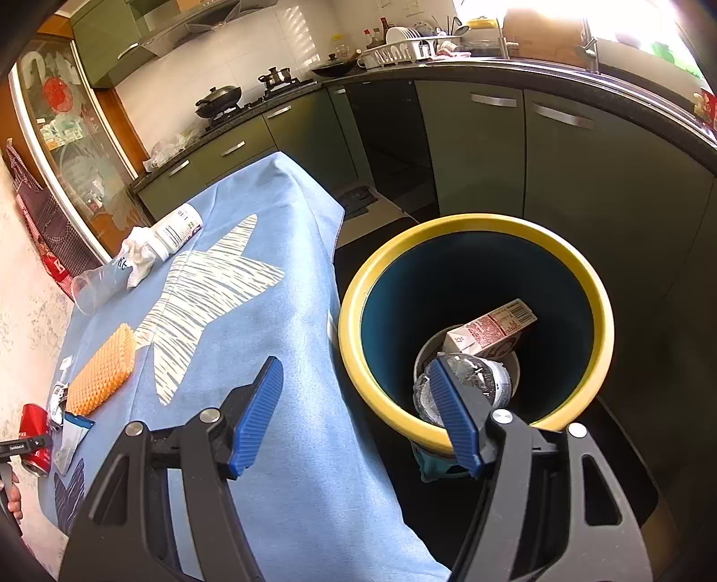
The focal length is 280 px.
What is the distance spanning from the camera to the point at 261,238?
0.27 metres

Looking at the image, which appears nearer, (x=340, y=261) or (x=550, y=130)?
(x=550, y=130)

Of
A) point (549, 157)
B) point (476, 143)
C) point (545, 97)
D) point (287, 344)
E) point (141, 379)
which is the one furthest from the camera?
point (476, 143)

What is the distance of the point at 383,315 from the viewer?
0.28m

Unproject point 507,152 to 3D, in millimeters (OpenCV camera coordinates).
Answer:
(351, -326, 507)

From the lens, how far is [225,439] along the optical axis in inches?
2.67

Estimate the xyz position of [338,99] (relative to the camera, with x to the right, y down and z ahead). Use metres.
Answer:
(-0.094, -1.044, 1.215)

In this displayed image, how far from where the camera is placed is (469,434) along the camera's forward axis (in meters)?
0.07

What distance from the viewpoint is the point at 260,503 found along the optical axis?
0.340ft

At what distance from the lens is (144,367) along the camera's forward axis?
0.645 ft

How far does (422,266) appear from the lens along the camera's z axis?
291 mm

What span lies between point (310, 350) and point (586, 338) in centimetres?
21.7

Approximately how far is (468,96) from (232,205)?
1.914 feet

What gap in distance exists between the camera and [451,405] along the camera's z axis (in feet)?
0.28

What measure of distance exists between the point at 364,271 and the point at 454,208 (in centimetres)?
76.6

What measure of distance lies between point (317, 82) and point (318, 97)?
122 millimetres

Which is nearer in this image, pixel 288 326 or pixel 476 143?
pixel 288 326
